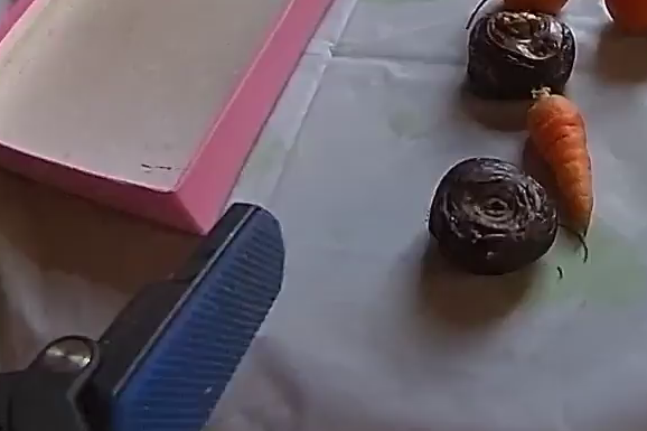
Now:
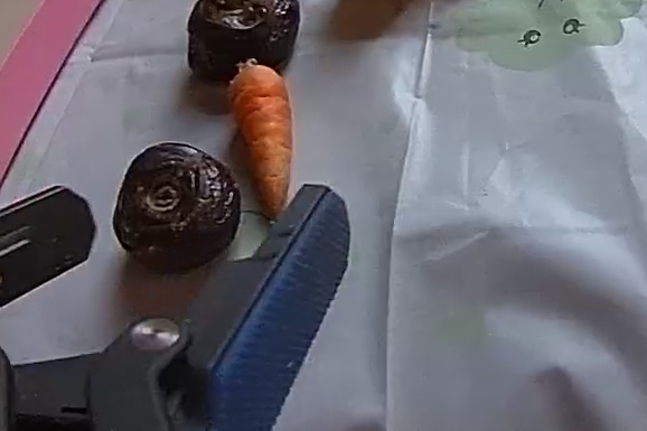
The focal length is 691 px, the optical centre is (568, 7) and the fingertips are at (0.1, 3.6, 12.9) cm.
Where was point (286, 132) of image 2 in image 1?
[587, 157]
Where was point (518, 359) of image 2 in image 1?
out of view
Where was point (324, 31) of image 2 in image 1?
[593, 68]
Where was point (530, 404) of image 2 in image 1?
out of view
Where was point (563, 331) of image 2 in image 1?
out of view
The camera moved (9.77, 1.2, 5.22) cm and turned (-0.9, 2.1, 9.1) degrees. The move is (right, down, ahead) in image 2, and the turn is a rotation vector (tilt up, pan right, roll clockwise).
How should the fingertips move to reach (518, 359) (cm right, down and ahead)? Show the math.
Same point in image 1: out of view, so can't triangulate
Depth ≈ 15.3 cm
Right of the camera ≈ -1.2 cm
Down from the camera ≈ 8.6 cm
From the fingertips = (right, down, depth) − fingertips = (-1.2, 8.6, 15.3) − (0.1, 3.6, 12.9) = (-1.3, 5.0, 2.4) cm
Would the fingertips close on that exact spot? no
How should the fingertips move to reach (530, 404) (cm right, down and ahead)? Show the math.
Same point in image 1: out of view, so can't triangulate
Depth ≈ 14.5 cm
Right of the camera ≈ -0.9 cm
Down from the camera ≈ 9.5 cm
From the fingertips = (right, down, depth) − fingertips = (-0.9, 9.5, 14.5) − (0.1, 3.6, 12.9) = (-1.0, 5.9, 1.6) cm
Would the fingertips close on that exact spot? no
